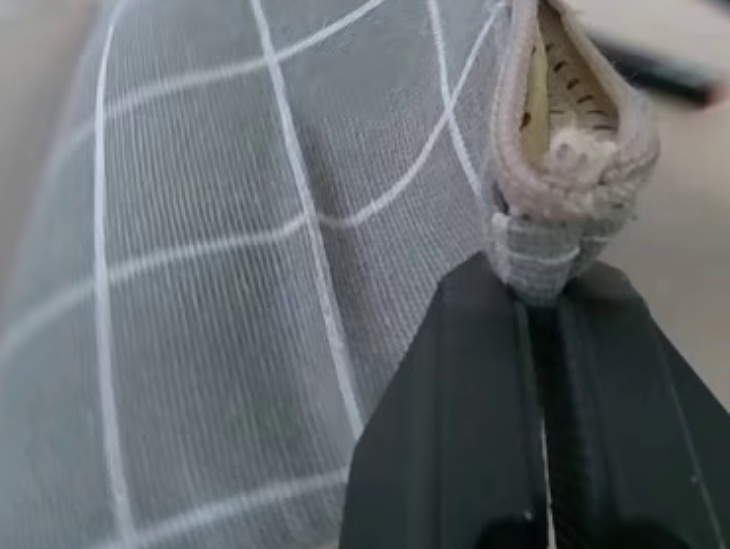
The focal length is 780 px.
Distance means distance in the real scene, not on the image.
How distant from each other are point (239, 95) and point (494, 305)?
102 millimetres

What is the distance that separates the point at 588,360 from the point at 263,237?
77 mm

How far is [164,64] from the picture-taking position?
172 millimetres

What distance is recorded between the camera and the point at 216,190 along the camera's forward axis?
0.146 m

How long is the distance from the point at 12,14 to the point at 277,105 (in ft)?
0.408

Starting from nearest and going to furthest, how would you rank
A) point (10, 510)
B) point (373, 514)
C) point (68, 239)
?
1. point (373, 514)
2. point (10, 510)
3. point (68, 239)

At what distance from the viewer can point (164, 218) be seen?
14.4 centimetres

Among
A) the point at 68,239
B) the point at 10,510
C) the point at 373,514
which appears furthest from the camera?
the point at 68,239

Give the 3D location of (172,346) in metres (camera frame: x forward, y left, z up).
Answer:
(0.126, 0.029, -0.011)

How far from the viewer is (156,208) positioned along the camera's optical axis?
5.76 inches

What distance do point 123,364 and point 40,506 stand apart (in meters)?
0.023

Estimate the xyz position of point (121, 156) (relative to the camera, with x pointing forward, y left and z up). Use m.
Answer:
(0.159, 0.048, 0.024)

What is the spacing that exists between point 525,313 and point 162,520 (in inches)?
2.43

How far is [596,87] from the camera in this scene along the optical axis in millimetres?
80

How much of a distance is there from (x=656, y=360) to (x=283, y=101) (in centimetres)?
10.5

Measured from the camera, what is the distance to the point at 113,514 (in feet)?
0.366

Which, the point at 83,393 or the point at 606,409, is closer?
the point at 606,409

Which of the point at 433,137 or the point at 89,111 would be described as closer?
the point at 433,137

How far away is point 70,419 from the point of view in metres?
0.122

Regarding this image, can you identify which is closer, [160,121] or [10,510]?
[10,510]

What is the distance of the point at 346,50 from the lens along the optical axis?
152 mm

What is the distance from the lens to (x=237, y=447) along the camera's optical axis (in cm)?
11.5

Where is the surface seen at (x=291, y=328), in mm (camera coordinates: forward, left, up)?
(125, 11, -8)
